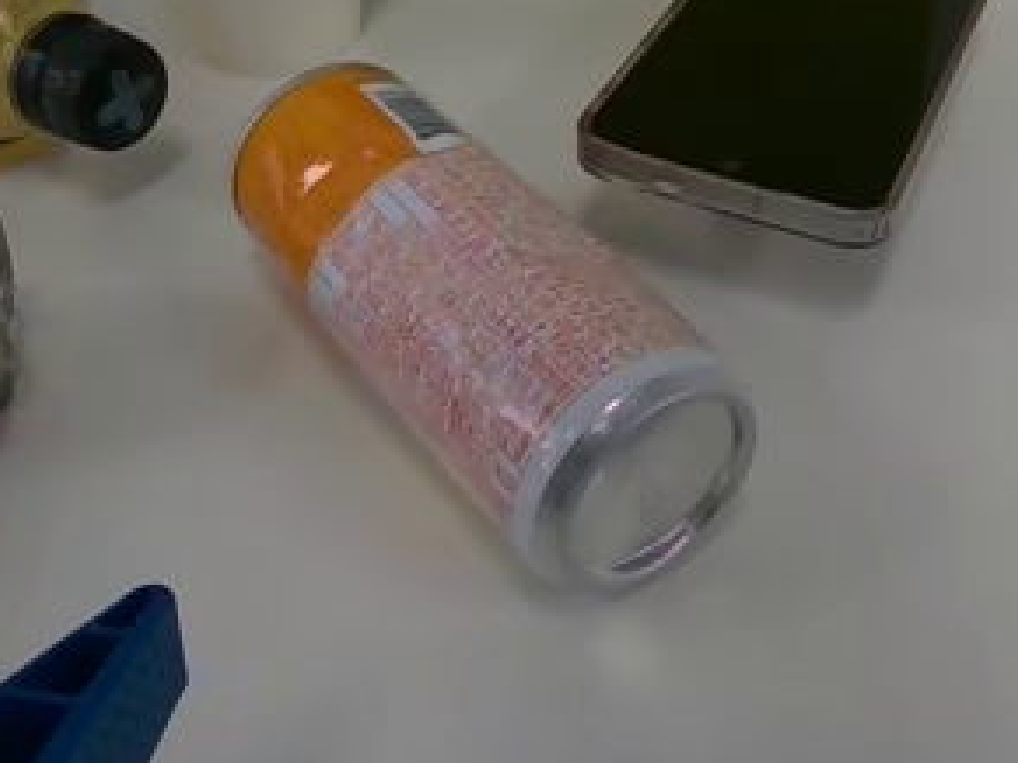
Question: Exceeds 10 cm in width: the orange-and-pink can seen at x=540, y=369?
Answer: No.

Question: If I'm looking through this camera, how far away is the orange-and-pink can seen at x=540, y=369? Reply in plain English.
Answer: The z-distance from the camera to the orange-and-pink can seen at x=540, y=369 is 24.9 cm.

